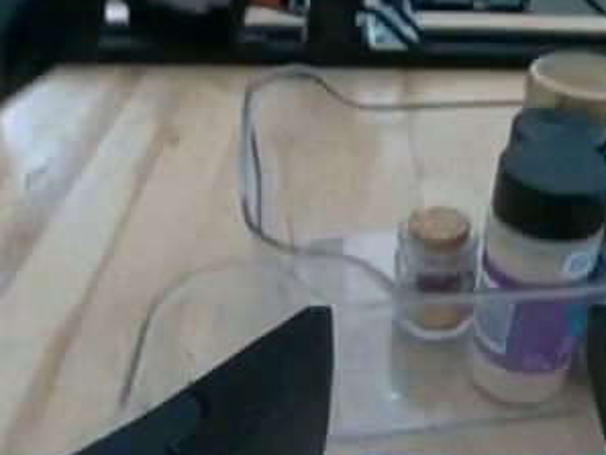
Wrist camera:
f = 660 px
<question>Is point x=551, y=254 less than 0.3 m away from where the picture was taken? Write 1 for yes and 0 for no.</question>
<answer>1</answer>
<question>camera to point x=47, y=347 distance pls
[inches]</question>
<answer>Close to 13.4 in.</answer>
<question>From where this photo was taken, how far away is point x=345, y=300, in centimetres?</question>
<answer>Depth: 35.9 cm.</answer>
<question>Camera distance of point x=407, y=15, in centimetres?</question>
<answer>63.6 cm.</answer>
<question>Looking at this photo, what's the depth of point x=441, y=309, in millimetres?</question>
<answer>Looks like 314 mm.</answer>
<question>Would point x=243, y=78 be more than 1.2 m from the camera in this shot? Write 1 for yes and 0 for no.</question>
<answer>0</answer>
